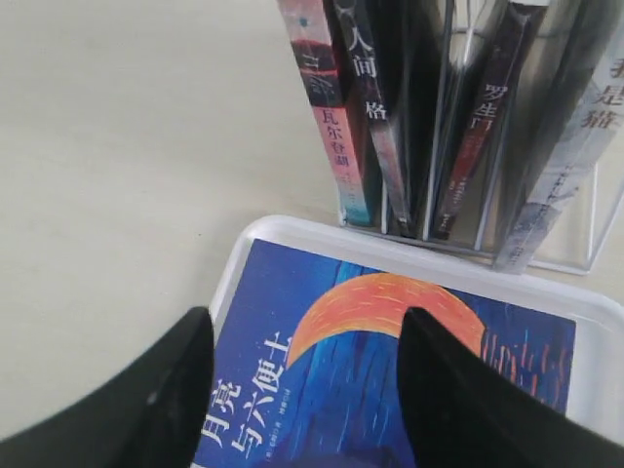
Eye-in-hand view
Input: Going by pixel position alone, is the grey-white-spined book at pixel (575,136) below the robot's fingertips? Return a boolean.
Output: false
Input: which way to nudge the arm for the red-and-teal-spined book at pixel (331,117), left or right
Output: right
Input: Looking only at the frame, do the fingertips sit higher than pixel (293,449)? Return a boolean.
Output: true
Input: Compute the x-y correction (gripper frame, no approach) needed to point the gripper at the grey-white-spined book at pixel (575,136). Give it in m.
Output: 0.100 m to the right and 0.036 m up
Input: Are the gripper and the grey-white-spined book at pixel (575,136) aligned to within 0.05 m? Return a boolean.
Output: false
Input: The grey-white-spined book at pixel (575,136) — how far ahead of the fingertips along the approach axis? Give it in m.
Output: roughly 0.077 m
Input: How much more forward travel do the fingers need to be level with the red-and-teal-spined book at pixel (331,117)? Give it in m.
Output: roughly 0.128 m
